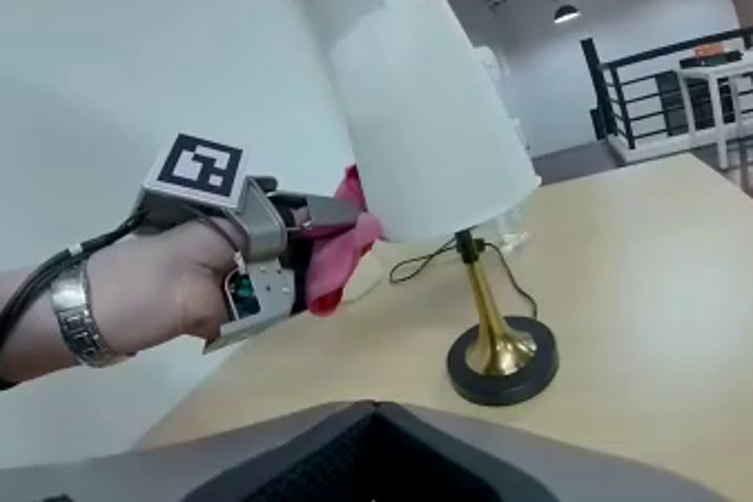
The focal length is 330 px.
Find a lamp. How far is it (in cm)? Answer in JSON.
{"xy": [442, 161], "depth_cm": 23.7}
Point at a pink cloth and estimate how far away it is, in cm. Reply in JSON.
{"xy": [333, 257], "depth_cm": 28.1}
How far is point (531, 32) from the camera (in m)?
4.68
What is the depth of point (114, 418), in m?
0.45
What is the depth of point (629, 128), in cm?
299.8
